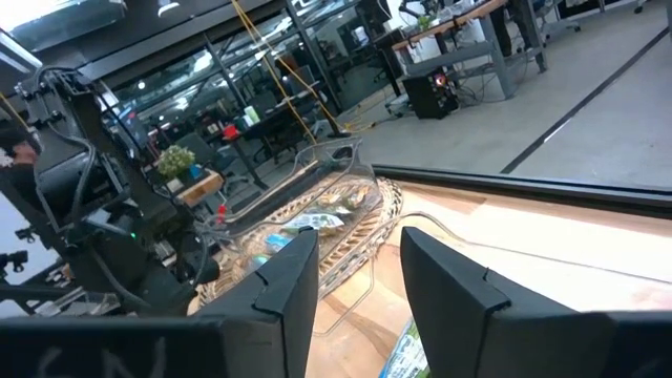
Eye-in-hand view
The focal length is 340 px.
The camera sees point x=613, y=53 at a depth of 298.4cm.
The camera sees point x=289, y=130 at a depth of 504.4cm.
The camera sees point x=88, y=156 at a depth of 38.1cm.
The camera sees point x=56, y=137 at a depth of 40.9cm.
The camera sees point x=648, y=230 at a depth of 28.0cm.
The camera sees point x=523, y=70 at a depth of 348.1cm.
